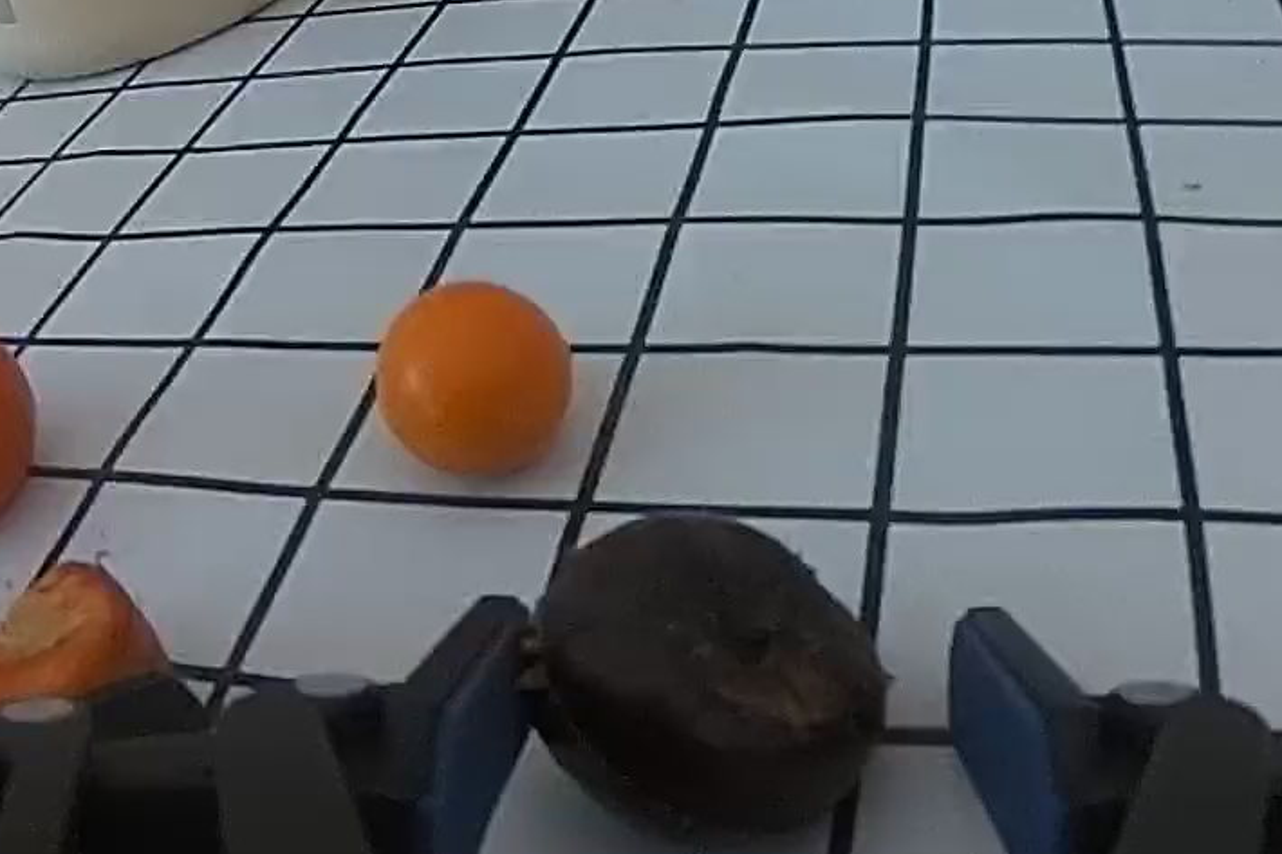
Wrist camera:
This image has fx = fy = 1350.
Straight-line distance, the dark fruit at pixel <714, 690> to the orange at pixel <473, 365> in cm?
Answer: 8.7 centimetres
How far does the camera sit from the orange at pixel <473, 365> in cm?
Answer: 20.1 centimetres
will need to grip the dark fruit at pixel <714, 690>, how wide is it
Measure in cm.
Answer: 3.5 centimetres
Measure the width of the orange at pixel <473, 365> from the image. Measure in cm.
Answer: 3.1 centimetres
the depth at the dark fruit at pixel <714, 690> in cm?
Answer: 12.9 centimetres
